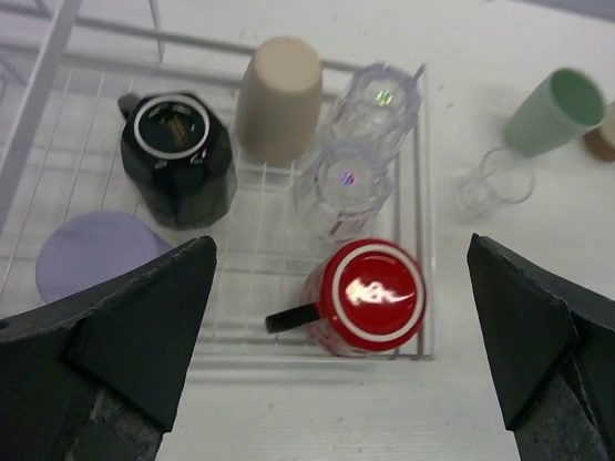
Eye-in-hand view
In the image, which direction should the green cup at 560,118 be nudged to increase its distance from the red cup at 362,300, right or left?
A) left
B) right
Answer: B
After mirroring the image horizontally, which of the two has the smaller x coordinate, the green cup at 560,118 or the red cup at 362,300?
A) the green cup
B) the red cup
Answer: A
